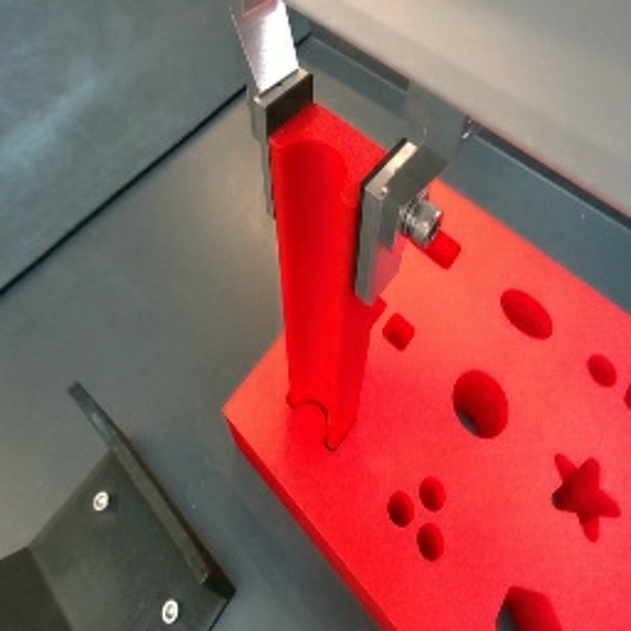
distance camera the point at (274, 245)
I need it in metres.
about 0.360 m
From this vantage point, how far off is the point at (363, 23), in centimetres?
about 8.6 cm
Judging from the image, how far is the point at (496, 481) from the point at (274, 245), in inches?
about 9.1 in
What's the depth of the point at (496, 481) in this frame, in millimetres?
about 221 mm
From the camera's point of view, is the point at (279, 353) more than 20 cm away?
yes
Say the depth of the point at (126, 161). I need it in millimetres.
about 389 mm
